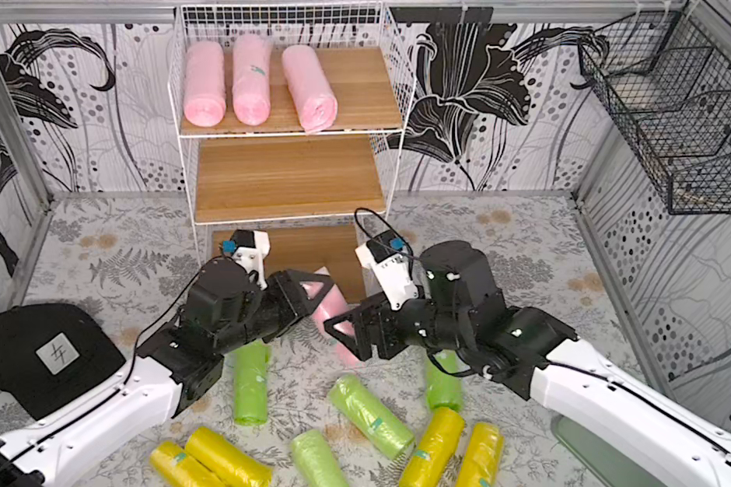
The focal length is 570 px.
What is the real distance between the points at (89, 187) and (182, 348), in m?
0.755
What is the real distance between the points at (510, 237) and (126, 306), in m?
0.778
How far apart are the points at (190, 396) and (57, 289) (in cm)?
59.0
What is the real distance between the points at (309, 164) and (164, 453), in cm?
50.0
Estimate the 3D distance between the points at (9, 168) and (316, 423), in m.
0.796
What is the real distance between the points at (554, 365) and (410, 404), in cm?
43.2
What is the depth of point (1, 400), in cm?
94.2
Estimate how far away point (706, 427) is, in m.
0.460
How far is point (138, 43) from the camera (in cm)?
100.3
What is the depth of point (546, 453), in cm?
87.4
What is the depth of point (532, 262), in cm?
112.7
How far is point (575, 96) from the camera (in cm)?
109.8
